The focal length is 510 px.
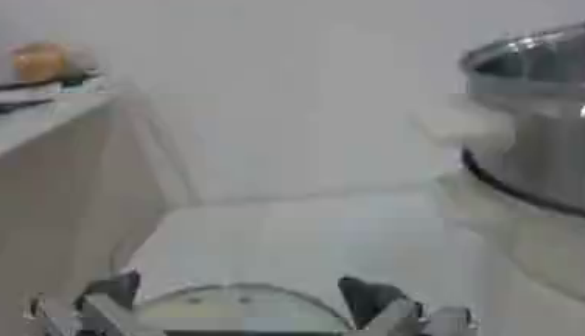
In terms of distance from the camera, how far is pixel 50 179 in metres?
0.85

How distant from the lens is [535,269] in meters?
0.37

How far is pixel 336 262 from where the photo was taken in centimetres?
60.5

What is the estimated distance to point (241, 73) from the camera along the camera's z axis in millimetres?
756

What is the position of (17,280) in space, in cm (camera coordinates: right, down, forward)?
(-52.8, 21.8, 92.5)

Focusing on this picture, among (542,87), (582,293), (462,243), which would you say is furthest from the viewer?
(462,243)

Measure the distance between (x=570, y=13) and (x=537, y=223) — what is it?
434mm

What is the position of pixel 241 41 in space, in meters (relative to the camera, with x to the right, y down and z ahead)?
(-0.075, -0.184, 0.740)

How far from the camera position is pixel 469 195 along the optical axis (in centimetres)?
39.3

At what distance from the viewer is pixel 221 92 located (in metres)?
0.77

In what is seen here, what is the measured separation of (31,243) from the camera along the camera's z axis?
35.19 inches

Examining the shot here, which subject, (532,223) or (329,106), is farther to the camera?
(329,106)

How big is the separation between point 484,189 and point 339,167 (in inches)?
16.20

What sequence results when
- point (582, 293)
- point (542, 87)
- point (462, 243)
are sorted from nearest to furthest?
point (542, 87)
point (582, 293)
point (462, 243)

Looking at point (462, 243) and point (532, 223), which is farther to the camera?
point (462, 243)

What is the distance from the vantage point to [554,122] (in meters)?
0.31

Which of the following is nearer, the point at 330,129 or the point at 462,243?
the point at 462,243

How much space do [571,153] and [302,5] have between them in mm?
481

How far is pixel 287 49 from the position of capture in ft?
2.41

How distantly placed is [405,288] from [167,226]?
0.39 meters

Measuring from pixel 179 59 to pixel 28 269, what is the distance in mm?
509

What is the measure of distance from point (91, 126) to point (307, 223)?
0.39 metres

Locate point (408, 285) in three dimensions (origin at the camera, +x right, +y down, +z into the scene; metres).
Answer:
(0.114, 0.118, 0.543)
